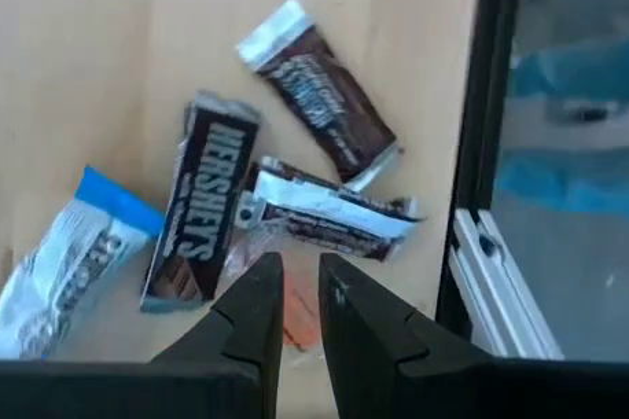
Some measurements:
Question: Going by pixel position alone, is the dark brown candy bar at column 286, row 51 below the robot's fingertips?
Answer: No.

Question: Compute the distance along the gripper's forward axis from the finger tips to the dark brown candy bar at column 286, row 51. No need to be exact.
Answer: Around 3 inches.

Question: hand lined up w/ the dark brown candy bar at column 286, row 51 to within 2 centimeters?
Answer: No.

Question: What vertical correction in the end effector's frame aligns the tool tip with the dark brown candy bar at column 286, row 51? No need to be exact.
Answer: 2 inches up.

